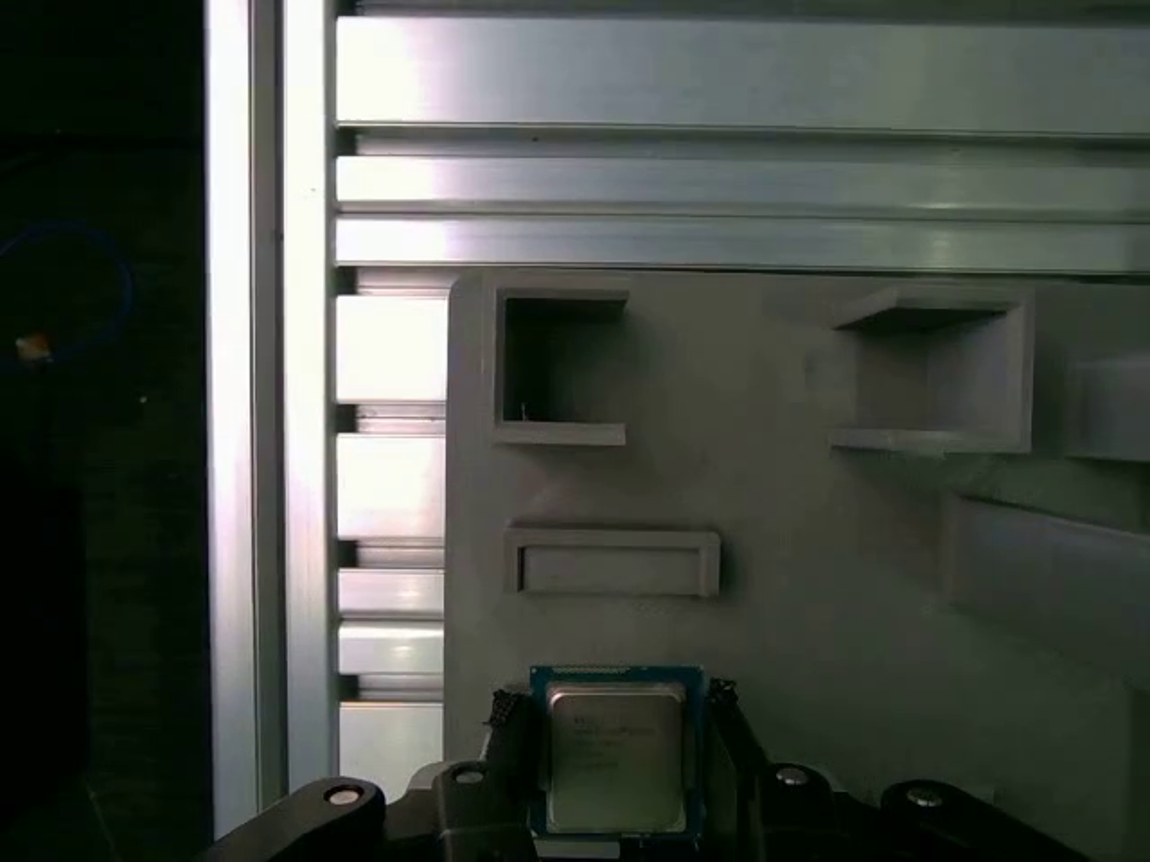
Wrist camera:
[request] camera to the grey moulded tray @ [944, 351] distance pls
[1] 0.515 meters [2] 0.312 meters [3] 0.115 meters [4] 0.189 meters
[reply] 4
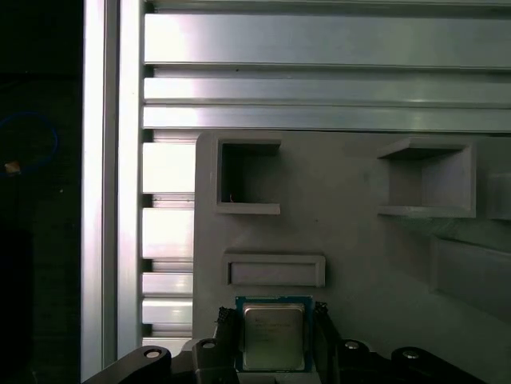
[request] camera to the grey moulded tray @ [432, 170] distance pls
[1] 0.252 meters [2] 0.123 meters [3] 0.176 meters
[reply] 3
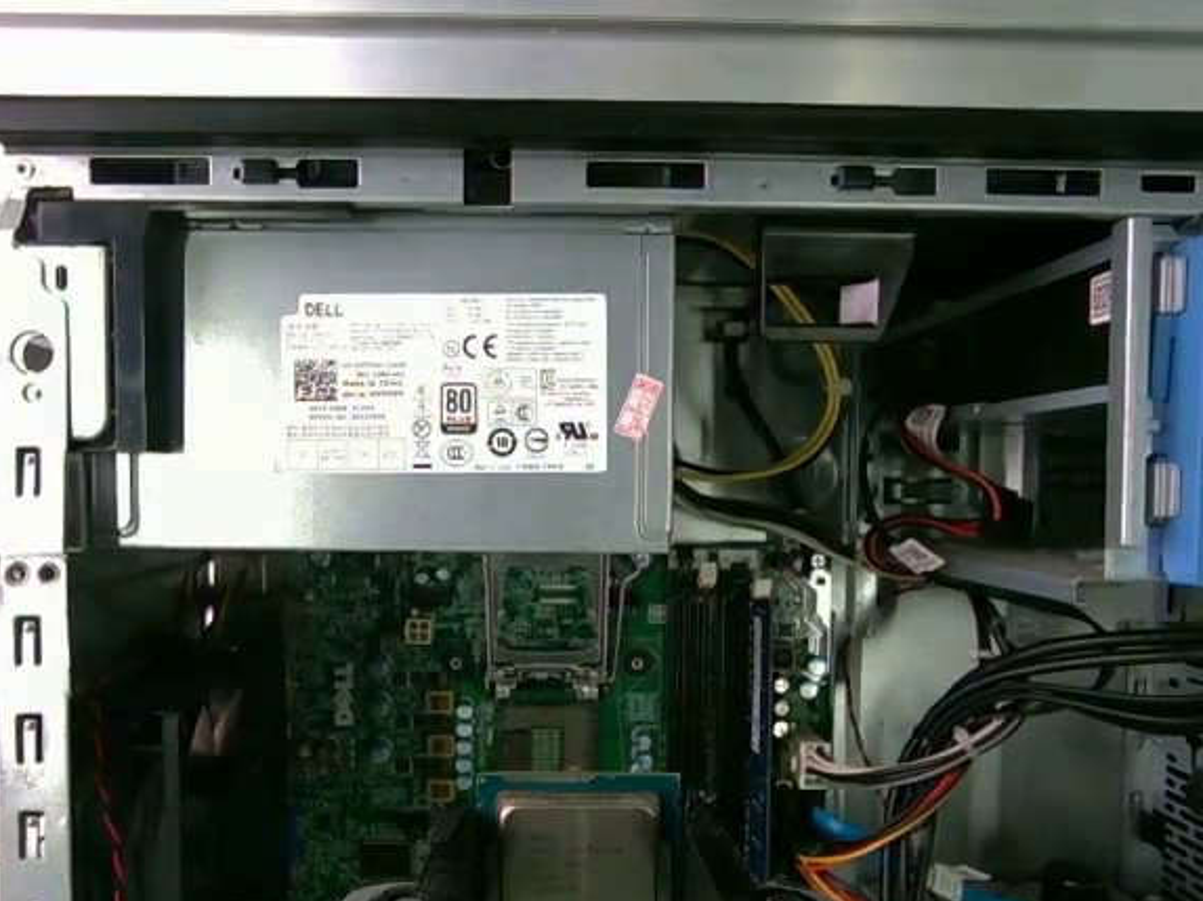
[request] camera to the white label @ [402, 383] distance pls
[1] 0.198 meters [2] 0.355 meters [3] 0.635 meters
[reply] 1
